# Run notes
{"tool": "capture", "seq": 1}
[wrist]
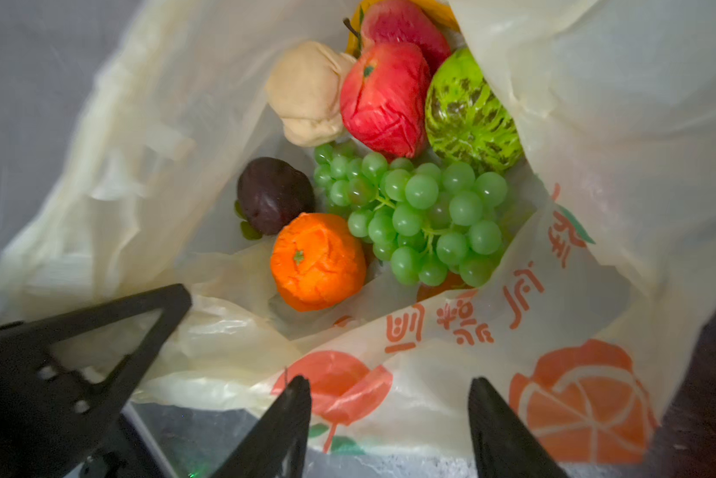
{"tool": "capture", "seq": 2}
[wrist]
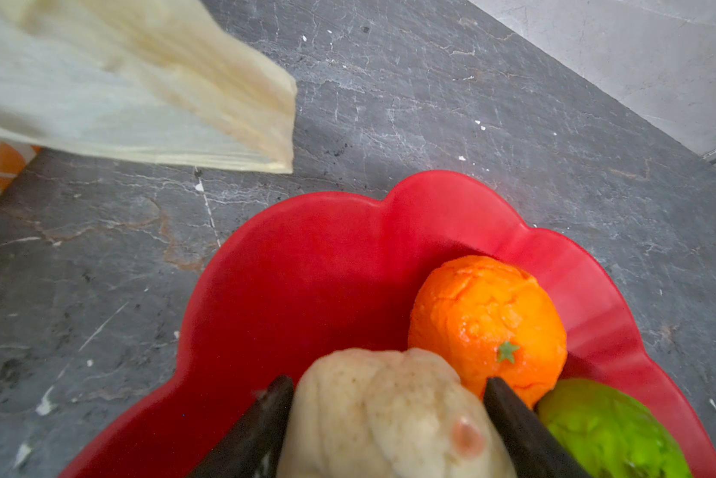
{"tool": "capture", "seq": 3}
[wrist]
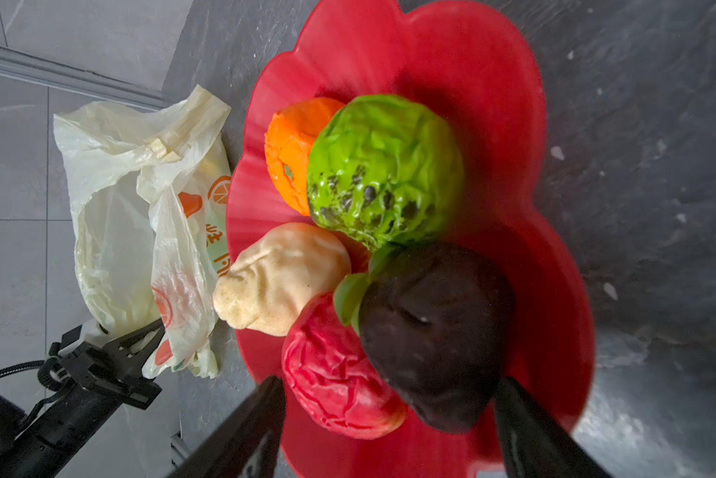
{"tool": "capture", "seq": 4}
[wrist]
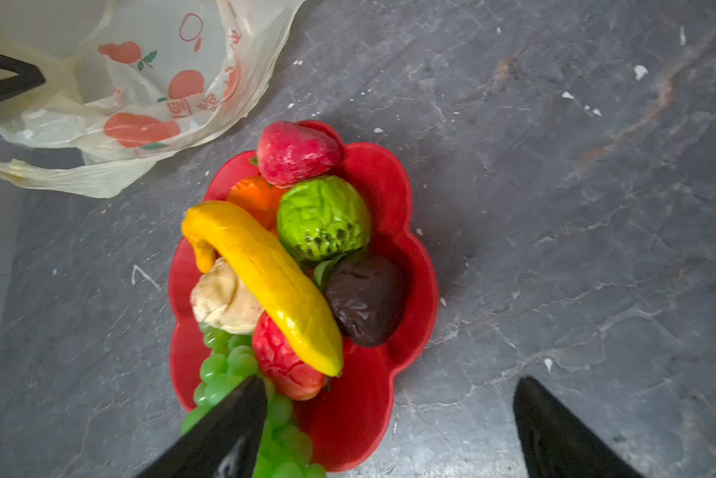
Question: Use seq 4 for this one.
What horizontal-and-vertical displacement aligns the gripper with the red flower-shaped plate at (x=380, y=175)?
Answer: 0.6 centimetres left, 1.8 centimetres up

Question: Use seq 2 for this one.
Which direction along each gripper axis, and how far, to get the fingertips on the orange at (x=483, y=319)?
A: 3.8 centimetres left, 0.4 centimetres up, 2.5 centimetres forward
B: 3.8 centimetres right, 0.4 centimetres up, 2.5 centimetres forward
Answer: B

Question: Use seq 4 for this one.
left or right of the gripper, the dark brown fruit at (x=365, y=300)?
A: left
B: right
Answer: A

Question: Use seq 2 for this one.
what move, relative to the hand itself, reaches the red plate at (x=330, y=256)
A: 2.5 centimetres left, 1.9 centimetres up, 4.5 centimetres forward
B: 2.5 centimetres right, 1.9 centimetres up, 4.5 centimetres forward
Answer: A

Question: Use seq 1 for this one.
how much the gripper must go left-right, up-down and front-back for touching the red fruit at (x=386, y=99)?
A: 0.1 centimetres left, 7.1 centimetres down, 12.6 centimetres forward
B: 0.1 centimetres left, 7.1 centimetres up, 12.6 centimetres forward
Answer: B

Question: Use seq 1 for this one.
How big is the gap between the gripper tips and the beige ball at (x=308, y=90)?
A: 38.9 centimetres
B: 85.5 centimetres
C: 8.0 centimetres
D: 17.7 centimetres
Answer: D

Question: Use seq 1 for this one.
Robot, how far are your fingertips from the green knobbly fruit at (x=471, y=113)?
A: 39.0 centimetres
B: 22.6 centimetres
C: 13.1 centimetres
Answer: C

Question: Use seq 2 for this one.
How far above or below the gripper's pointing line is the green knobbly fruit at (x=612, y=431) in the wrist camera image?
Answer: 1.9 centimetres down

